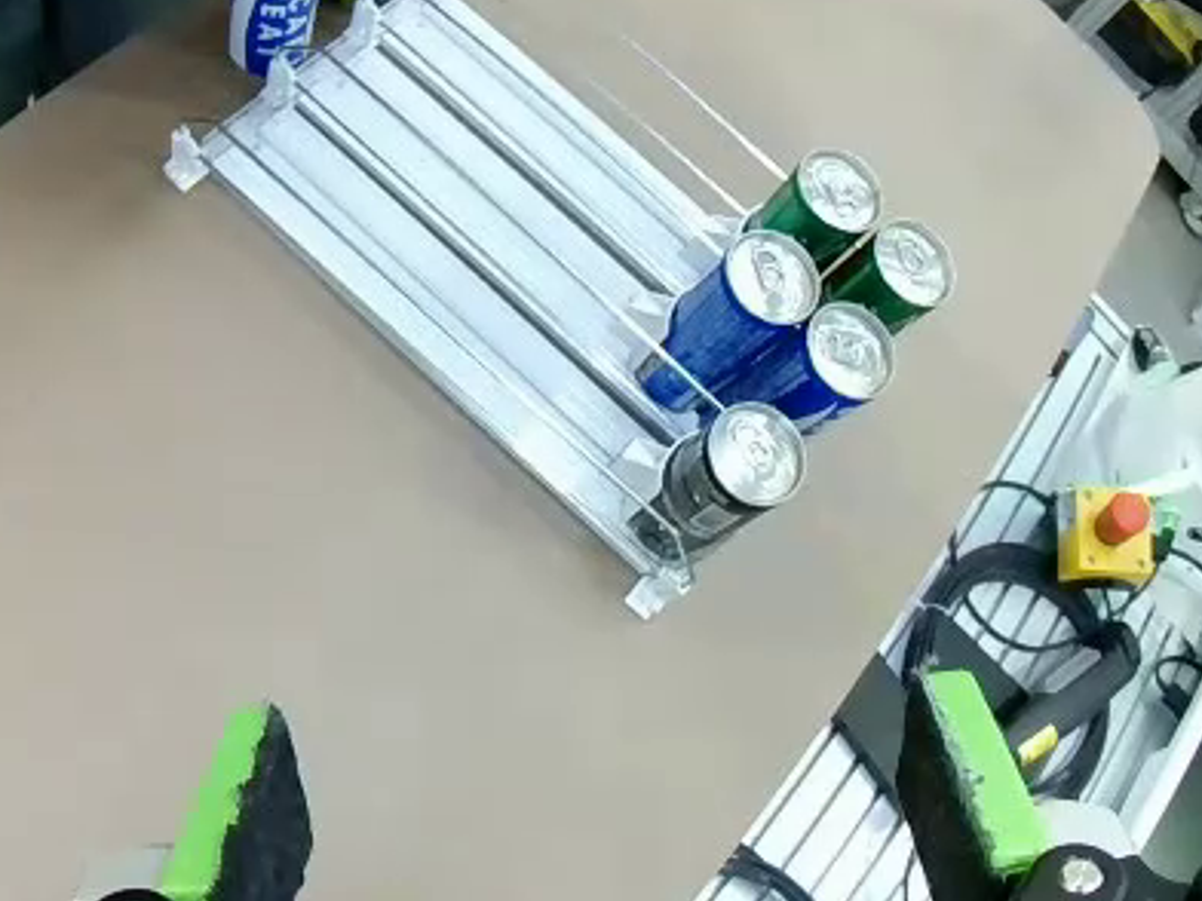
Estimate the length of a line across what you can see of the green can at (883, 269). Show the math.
Real span ≈ 4.9 cm
Opposite edges: (860, 246), (925, 311)
Span in the image = √((925 - 860)² + (311 - 246)²) = 92 px
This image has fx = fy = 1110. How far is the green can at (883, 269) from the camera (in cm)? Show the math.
Distance from the camera = focal length · real span / span in the image = 1110 · 4.9 / 92 = 59.1 cm
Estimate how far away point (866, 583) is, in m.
0.658
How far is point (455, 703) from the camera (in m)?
0.569
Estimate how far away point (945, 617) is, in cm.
82.0
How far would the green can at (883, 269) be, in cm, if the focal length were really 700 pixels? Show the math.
Distance from the camera = focal length · real span / span in the image = 700 · 4.9 / 92 = 37.3 cm
